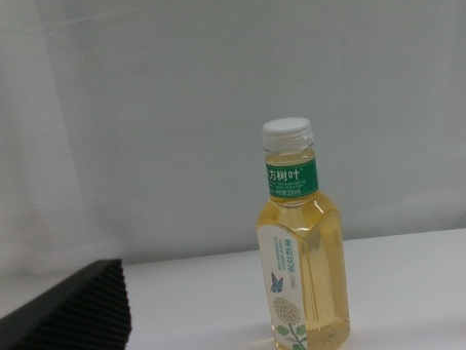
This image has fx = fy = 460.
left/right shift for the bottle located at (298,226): 0.010 metres to the left.
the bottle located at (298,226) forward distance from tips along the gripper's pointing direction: 0.217 metres.
